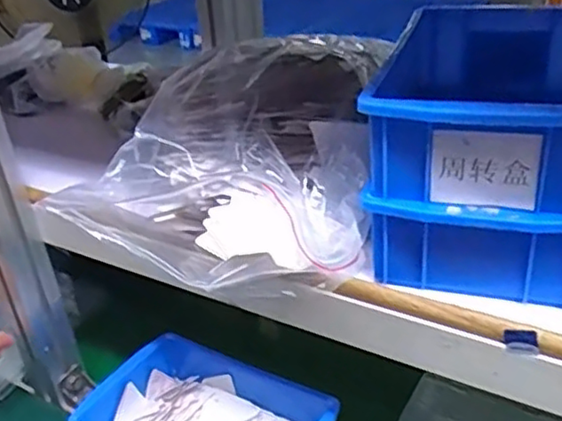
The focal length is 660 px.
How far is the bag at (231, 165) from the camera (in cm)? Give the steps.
Opposite edges: (36, 206), (360, 206)
True size ≈ 23.1 cm
Size in pixels = 360 − 36 = 324 px
Distance = focal length × true size ÷ size in pixels = 660 × 23.1 ÷ 324 = 47.1 cm
